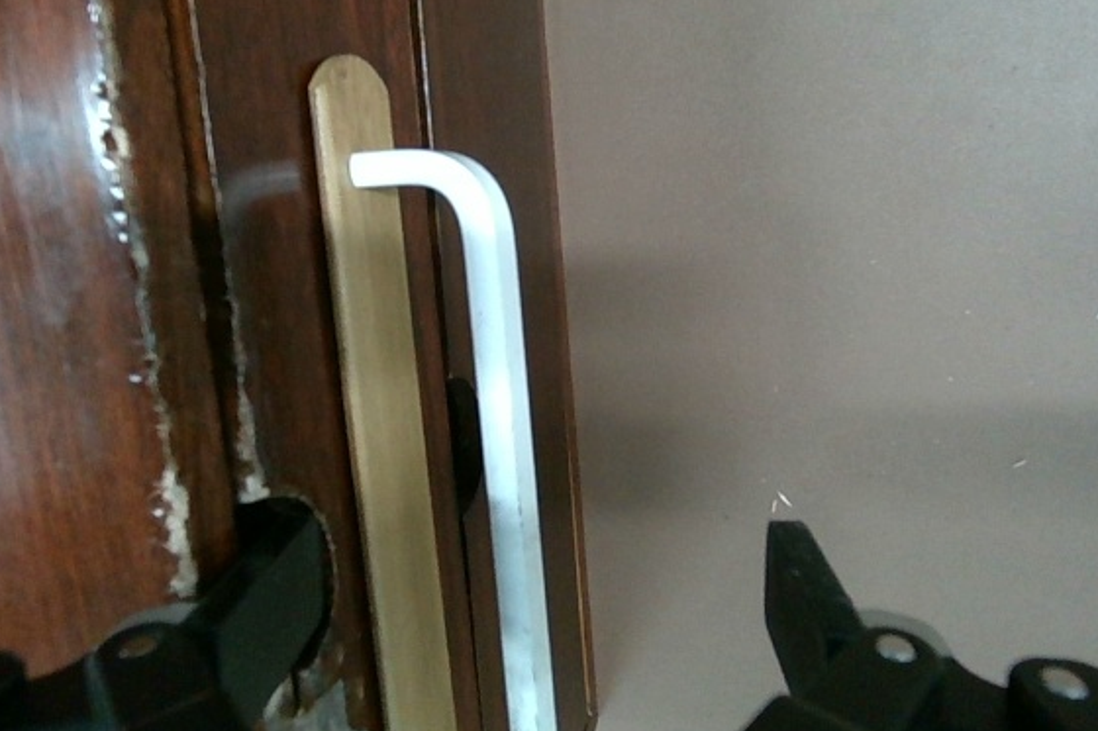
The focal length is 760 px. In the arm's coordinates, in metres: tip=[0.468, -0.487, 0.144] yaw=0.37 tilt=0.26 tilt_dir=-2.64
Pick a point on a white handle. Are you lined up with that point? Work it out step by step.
White handle: at (506, 441)
Spot straight below the gripper: (542, 562)
Error right in the picture ~ -0.006 m
Error up in the picture ~ 0.028 m
Picture right, in the arm's axes = (cos(yaw), sin(yaw)) = (cos(0.37), sin(0.37)) = (0.932, 0.362)
Picture up, in the arm's axes = (-sin(yaw), cos(yaw)) = (-0.362, 0.932)
Move = error right * picture right + error up * picture up = -0.006 * (0.932, 0.362) + 0.028 * (-0.362, 0.932) = (-0.016, 0.024) m
Goal = tip + move = (0.468, -0.487) + (-0.016, 0.024) = (0.452, -0.463) m
Length of the move = sqrt((-0.016)**2 + 0.024**2) = 0.029 m
Lined up (within 0.02 m)? 0.029 >= 0.02, so no
